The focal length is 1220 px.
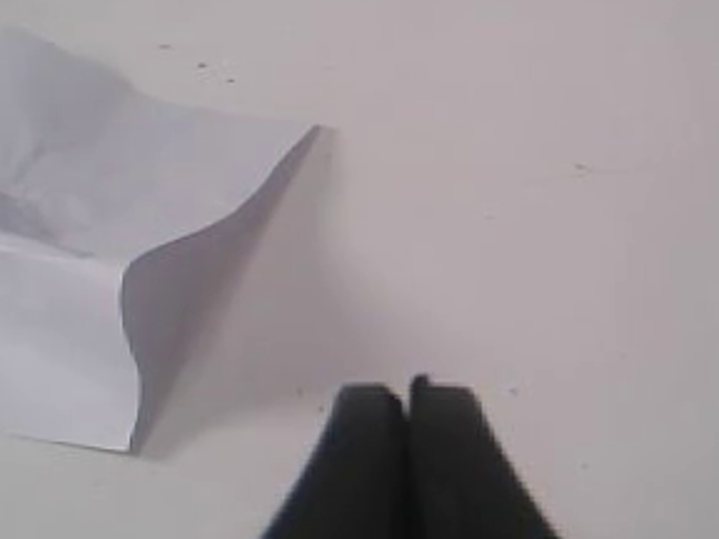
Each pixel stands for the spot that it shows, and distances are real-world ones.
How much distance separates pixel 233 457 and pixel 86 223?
0.262ft

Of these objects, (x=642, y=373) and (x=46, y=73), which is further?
(x=46, y=73)

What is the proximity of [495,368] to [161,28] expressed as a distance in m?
0.166

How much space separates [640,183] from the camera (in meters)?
0.335

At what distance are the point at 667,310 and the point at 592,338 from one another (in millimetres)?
21

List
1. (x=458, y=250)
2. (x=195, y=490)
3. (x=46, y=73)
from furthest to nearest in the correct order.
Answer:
(x=46, y=73)
(x=458, y=250)
(x=195, y=490)

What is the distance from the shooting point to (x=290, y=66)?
37.3 centimetres

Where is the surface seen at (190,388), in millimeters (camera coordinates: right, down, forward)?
(-40, 28, 294)

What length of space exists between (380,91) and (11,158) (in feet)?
0.352

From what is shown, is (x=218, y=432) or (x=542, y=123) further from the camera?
(x=542, y=123)

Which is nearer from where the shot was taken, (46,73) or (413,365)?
(413,365)

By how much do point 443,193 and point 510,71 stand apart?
5.7 cm

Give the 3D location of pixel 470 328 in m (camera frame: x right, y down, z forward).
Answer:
(0.027, 0.014, 0.303)

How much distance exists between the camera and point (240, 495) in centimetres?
27.6

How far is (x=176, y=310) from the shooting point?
0.304 m

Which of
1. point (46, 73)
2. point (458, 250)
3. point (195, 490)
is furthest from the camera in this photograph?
point (46, 73)

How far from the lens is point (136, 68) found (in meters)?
0.374

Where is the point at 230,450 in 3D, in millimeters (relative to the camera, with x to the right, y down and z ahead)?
(-29, 40, 284)

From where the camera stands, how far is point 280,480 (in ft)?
0.913

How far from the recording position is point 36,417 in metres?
0.287

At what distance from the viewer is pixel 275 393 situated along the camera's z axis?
11.54 inches

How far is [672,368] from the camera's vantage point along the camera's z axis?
0.294 m

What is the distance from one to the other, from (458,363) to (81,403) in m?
0.088
